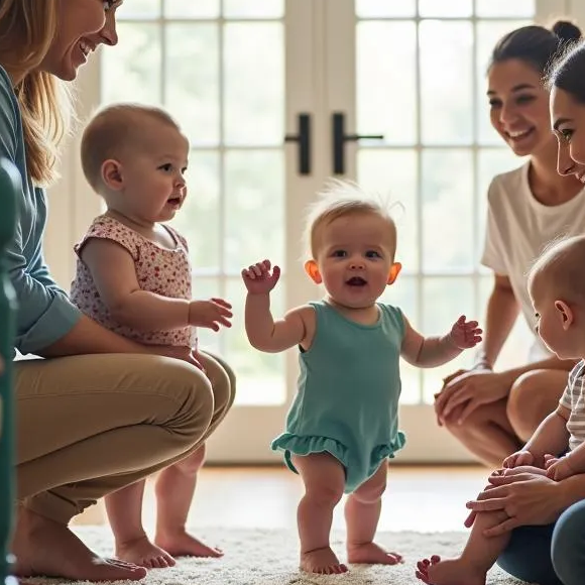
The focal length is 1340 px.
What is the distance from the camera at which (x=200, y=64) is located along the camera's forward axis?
473 cm

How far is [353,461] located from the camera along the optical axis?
2.44 m

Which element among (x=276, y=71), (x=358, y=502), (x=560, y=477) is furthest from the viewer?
(x=276, y=71)

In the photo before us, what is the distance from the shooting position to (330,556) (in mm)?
2382

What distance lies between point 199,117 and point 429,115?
0.81 m

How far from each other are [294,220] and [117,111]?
2104 millimetres

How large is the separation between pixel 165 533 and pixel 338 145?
91.3 inches

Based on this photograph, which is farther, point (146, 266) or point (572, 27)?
point (572, 27)

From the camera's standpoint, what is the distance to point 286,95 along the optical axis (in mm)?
4686

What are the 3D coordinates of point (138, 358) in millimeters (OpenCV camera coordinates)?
(-253, 109, 2214)

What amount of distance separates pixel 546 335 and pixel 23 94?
40.7 inches

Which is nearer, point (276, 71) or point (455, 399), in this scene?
point (455, 399)

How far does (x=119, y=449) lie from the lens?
223 centimetres

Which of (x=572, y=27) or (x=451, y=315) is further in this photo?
(x=451, y=315)

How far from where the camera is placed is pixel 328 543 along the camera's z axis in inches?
94.2

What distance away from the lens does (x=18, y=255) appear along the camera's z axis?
7.03ft

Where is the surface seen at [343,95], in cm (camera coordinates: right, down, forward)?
(18, -69, 468)

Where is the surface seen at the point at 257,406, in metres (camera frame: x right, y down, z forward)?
(-0.12, 0.40, 4.71)

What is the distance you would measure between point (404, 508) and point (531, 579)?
4.16 feet

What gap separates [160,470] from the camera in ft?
8.35

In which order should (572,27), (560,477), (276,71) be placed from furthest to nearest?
(276,71), (572,27), (560,477)

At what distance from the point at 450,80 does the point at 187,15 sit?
956 millimetres

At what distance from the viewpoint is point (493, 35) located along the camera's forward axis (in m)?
4.71
